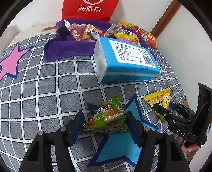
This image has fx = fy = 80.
Of the point at <127, 109> and the point at <99, 155>, the camera is closer to the point at <99, 155>.
The nearer to the camera, of the point at <99, 128> and the point at <123, 52>, is the point at <99, 128>.
Looking through the camera, the purple cloth at pixel <59, 48> is about 13.8 cm away.
From the viewpoint of this photo, the point at <87, 37> is 15.1 cm away.
